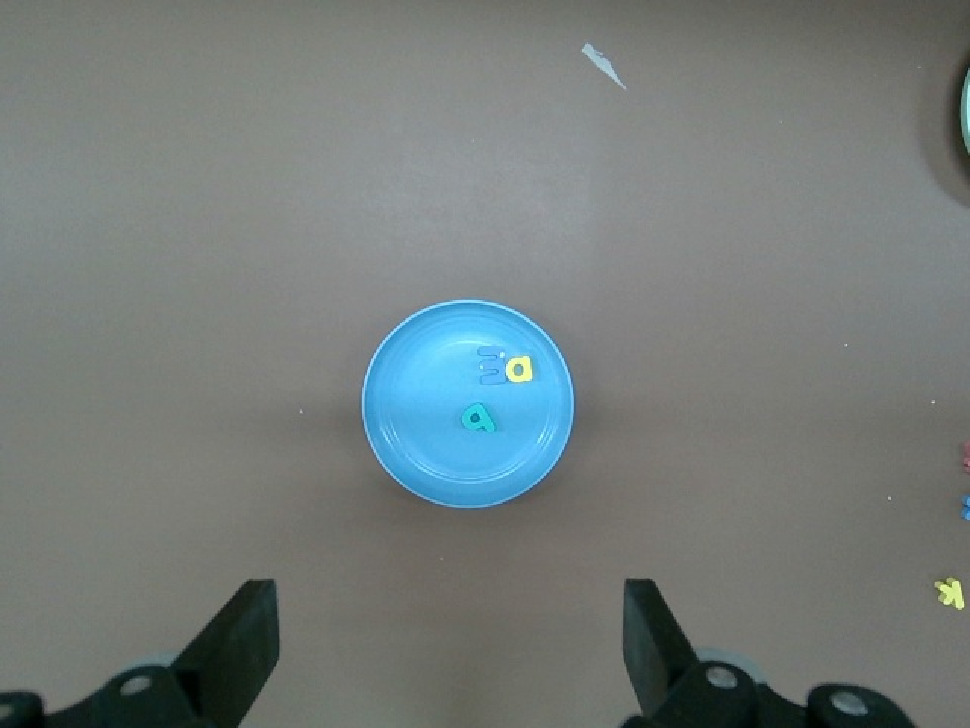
Prompt: narrower than 4.1 in, the blue plate at column 466, row 402?
Response: Nope

Prompt: Find the distance between the blue plate at column 466, row 402 and the camera. Use inches. Digits only.
Response: 22.3

